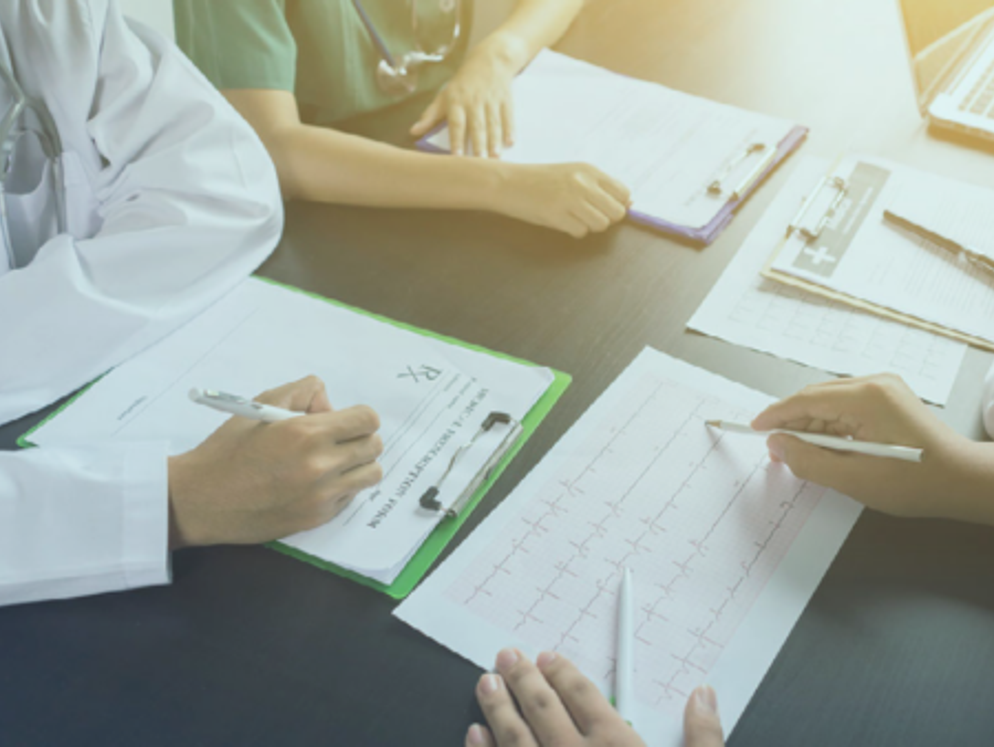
Guess the length of the clipboard at column 464, row 507. Report lengths in cm.
Approx. 28.2 centimetres.
Calculate the distance from the printed form at column 350, row 372 to the white sleeve cuff at column 146, row 518. Report lengths in cm.
Approx. 16.4 centimetres.
Checking: how far is the pen at column 829, row 440 from my camera right now, in cm?
Approx. 69.3 centimetres.
